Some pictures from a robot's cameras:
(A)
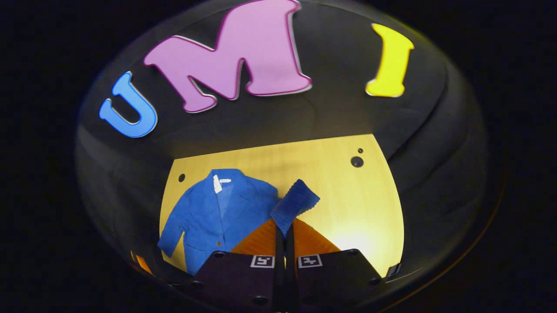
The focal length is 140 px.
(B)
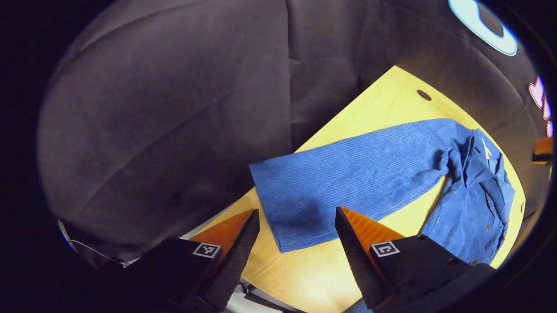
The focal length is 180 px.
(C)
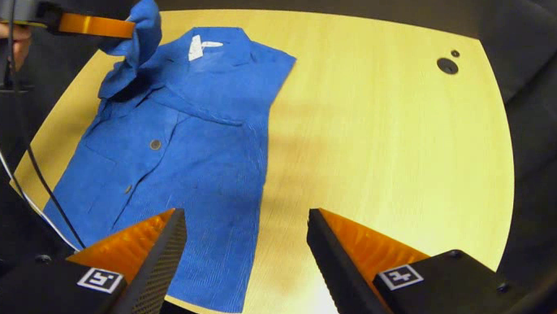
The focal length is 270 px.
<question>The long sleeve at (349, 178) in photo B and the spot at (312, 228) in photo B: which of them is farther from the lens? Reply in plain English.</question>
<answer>the long sleeve at (349, 178) in photo B</answer>
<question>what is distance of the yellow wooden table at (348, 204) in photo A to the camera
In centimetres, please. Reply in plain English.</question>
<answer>Roughly 42.2 cm from the viewpoint.</answer>
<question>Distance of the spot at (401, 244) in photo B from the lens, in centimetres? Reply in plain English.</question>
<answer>It's roughly 6.5 cm from the lens.</answer>
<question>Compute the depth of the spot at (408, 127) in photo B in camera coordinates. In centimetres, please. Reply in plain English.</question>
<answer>It's about 27.1 cm away.</answer>
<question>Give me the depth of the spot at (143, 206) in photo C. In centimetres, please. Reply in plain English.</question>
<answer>Close to 37.2 cm.</answer>
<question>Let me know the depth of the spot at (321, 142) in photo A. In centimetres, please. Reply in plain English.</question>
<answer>60.1 cm or so.</answer>
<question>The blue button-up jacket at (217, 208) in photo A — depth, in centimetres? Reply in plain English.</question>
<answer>Roughly 49.3 cm.</answer>
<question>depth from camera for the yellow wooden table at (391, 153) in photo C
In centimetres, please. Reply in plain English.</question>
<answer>Roughly 41.2 cm from the viewpoint.</answer>
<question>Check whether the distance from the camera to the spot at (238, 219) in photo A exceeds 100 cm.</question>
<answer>no</answer>
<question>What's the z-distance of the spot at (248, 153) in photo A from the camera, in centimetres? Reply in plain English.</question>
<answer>Maybe 63.8 cm.</answer>
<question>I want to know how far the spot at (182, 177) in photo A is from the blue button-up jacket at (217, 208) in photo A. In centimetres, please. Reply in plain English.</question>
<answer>About 34.5 cm.</answer>
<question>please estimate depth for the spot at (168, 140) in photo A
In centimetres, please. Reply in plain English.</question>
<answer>The depth is 48.4 cm.</answer>
